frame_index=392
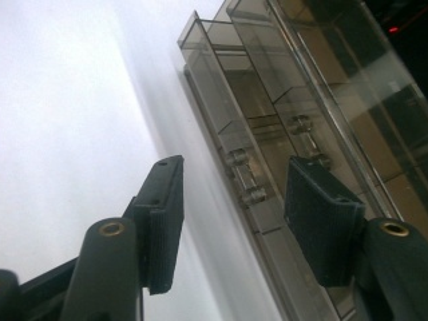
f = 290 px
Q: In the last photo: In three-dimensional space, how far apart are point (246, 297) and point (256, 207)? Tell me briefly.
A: My estimate is 6.1 centimeters.
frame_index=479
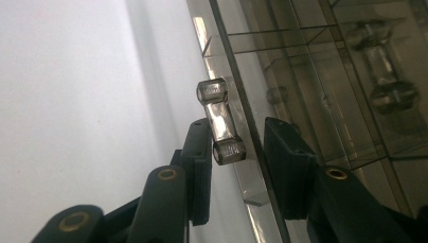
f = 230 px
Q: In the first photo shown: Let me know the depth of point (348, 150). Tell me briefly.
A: 15.3 centimeters from the camera.
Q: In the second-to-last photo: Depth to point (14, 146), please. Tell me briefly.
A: 16.5 centimeters.
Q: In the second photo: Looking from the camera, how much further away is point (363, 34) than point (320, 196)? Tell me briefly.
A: The gap is 2.1 centimeters.
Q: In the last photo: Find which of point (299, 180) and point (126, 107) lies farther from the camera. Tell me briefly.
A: Point (126, 107) lies farther out.
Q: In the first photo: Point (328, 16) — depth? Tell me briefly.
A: Around 24.3 centimeters.
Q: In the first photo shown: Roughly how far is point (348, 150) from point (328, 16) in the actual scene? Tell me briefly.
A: Somewhere around 14.8 centimeters.
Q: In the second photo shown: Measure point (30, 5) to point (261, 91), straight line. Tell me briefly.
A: I'd say 15.7 centimeters.
